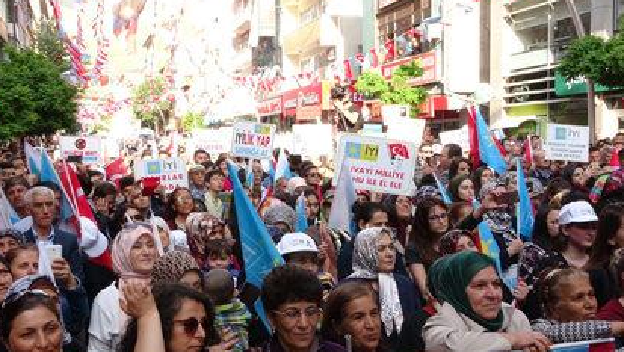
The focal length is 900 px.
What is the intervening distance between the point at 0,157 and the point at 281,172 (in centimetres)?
923

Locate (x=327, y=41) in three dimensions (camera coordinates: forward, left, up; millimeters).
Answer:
(50271, -817, 7455)

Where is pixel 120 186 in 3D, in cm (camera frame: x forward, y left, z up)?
(1205, 261, -14)

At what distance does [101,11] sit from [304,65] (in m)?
13.3

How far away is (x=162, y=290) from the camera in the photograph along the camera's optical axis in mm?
3500

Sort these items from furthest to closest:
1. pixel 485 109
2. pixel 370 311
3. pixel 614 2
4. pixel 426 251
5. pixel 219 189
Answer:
pixel 485 109 → pixel 614 2 → pixel 219 189 → pixel 426 251 → pixel 370 311

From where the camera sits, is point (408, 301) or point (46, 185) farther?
point (46, 185)

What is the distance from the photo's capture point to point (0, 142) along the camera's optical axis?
26830mm

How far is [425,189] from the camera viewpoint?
954 centimetres

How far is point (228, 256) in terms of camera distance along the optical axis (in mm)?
6272

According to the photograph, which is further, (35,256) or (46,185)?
(46,185)

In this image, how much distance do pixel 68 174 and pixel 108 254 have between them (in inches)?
43.7

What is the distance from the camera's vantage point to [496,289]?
373 cm

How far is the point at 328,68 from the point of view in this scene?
51.8m

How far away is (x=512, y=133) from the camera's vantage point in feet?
113

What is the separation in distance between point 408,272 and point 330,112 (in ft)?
134

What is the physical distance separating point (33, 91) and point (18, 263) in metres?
22.9

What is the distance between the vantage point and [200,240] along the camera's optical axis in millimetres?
7306

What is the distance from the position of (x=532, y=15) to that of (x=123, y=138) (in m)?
41.9

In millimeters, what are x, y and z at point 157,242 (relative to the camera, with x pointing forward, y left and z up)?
(5100, 884, -381)

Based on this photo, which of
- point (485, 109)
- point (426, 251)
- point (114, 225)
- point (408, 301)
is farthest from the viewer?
point (485, 109)

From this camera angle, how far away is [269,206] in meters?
9.33

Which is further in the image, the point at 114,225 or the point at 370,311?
the point at 114,225
